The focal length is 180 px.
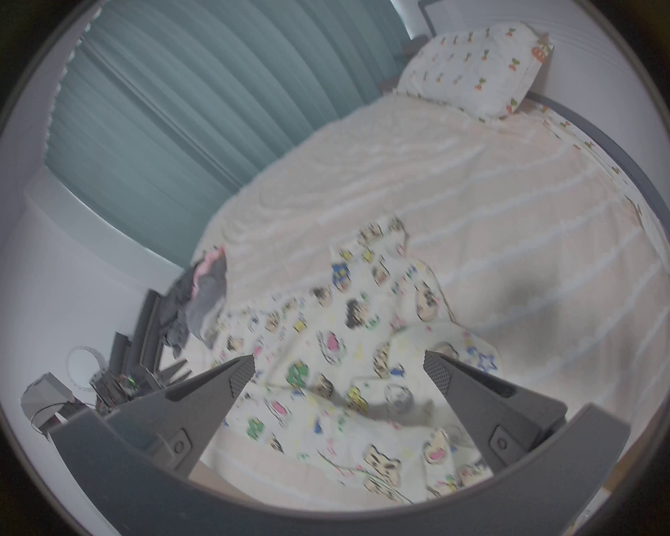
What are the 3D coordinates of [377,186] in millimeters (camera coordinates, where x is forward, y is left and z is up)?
(389, -98, 187)

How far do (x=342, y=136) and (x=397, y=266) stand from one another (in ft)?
2.29

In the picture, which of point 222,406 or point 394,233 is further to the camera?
point 394,233

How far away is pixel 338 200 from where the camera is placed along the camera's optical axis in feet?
1.43

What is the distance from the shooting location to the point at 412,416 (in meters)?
0.17

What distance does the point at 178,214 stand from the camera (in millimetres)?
1443

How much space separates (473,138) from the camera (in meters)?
0.30

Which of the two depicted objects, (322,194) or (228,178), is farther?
(228,178)

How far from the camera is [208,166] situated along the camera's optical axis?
116.3 cm

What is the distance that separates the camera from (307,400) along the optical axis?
22.9 cm

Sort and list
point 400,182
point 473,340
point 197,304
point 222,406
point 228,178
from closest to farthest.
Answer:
point 222,406
point 473,340
point 400,182
point 197,304
point 228,178

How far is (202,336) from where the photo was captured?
1.456ft

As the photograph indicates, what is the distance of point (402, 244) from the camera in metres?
0.27

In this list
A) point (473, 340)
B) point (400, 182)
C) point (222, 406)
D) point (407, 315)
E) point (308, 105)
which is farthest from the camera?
point (308, 105)

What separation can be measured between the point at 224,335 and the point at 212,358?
0.11 metres

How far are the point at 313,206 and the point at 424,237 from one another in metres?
0.32

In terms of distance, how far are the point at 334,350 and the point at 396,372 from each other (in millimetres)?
98

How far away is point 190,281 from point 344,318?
0.78 m

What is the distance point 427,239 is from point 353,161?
1.245 ft

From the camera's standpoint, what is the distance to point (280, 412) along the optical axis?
23.9cm

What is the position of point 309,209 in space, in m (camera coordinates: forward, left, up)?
(0.490, 0.072, 0.164)

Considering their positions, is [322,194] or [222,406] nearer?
[222,406]

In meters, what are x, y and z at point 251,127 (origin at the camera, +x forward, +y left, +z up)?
(1.028, 0.603, 1.010)
